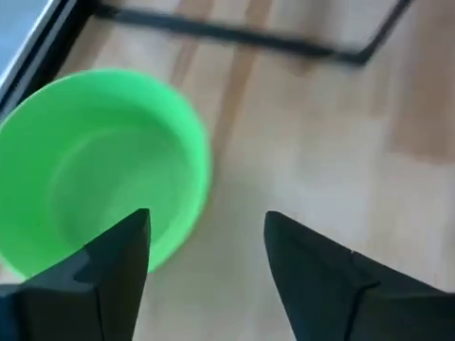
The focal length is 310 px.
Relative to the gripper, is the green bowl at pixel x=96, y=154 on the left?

Yes.

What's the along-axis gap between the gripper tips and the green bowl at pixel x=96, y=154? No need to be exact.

About 9 centimetres.

